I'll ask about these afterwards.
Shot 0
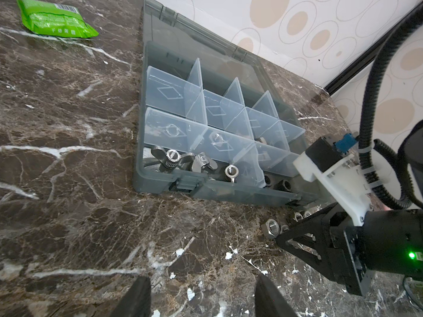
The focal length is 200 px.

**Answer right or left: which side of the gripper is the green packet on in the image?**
left

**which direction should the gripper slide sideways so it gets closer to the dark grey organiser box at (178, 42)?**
left

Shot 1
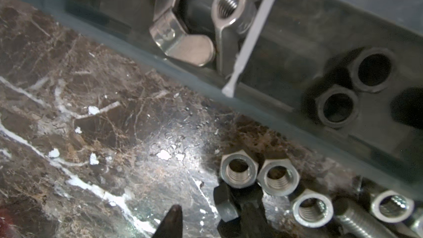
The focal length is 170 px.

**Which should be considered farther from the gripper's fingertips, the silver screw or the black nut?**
the silver screw

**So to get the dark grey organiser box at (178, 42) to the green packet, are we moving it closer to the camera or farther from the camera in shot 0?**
closer

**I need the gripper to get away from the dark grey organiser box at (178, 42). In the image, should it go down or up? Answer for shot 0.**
down

